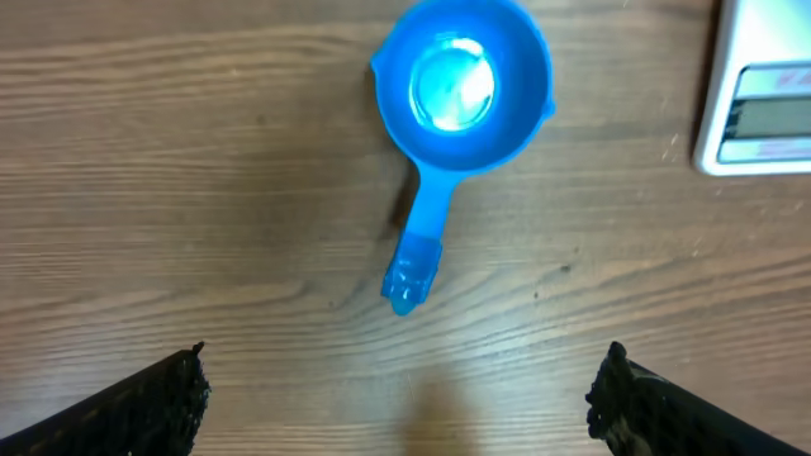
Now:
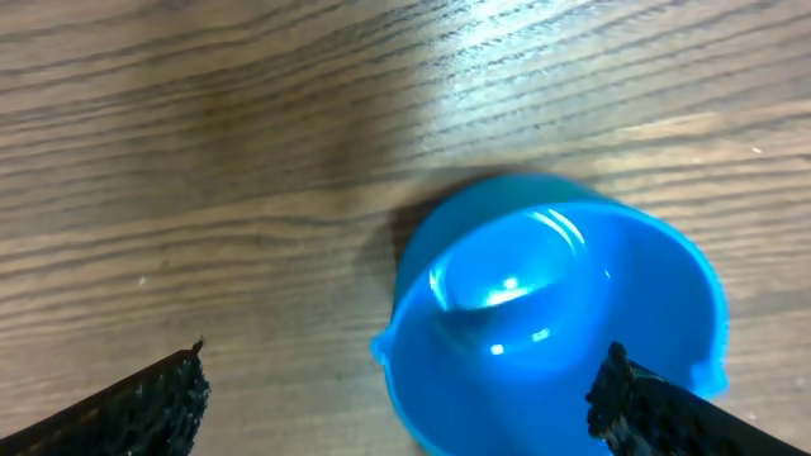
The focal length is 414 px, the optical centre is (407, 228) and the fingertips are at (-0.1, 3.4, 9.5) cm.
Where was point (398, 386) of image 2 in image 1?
[383, 98]
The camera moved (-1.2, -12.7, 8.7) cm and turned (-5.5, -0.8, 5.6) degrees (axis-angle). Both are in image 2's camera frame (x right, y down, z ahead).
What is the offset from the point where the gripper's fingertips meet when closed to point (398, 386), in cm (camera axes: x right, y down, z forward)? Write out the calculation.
Match in image 1: (383, 98)
Lens distortion: small
Without the rotation = (383, 98) rotated by (5.5, 0.8, -5.6) degrees = (373, 56)
Disparity in y = 56 - 386 = -330 px
Pixels from centre = 56 - 228 = -172 px
Depth = (focal length × move down - pixels from centre × move ahead) / disparity = (414 × (-12.7) - (-172) × 8.7) / (-330) = (-5257.8 - (-1496.4)) / (-330) = -3761.4 / (-330) = 11.4 cm
Right of the camera = (x - centre x) × depth / focal length = (398 - 407) × 11.4 / 414 = -0.2 cm
Down from the camera = (y - centre y) × depth / focal length = (386 - 228) × 11.4 / 414 = 4.4 cm
From the fingertips = (right, down, depth) - fingertips = (-0.2, 4.4, 11.4) - (-0.1, 3.4, 9.5) = (-0.1, 1.0, 1.9) cm
Is that point where the fingertips would close? maybe
